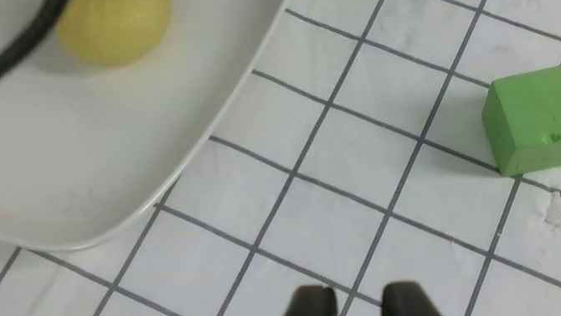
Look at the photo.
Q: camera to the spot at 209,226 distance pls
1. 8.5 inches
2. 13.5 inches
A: 2
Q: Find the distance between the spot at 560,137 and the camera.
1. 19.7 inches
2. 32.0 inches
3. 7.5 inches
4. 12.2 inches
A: 4
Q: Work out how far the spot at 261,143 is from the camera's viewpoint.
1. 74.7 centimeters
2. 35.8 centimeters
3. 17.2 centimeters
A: 2
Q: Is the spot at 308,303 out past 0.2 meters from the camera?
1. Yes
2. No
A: 2
